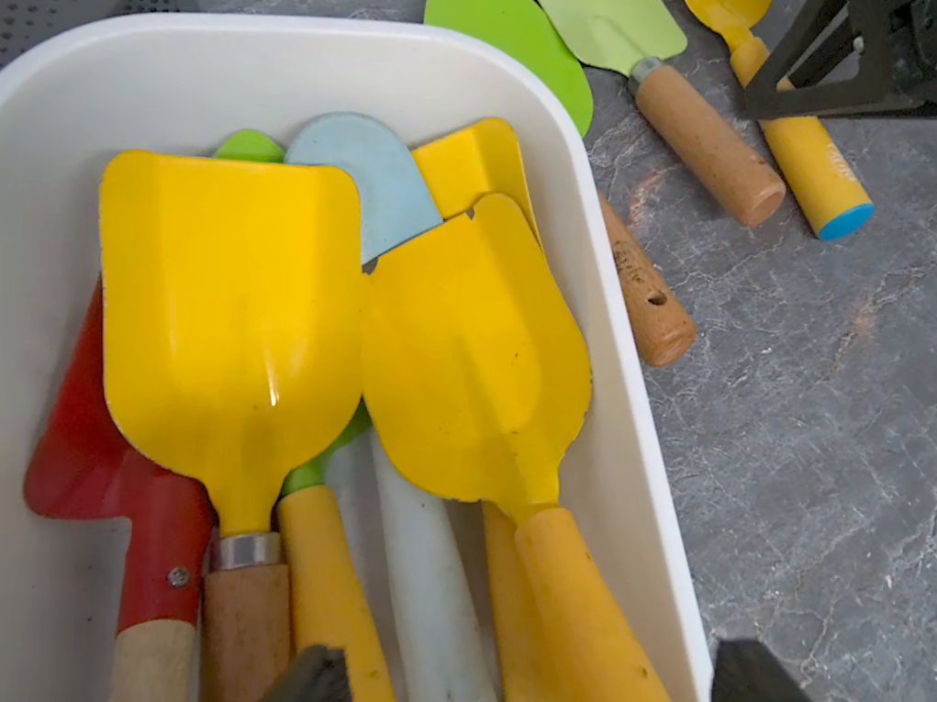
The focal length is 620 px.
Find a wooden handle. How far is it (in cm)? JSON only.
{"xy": [730, 169], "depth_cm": 25.2}
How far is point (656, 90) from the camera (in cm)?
27.7
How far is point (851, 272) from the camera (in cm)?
28.7
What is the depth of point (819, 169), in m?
0.274
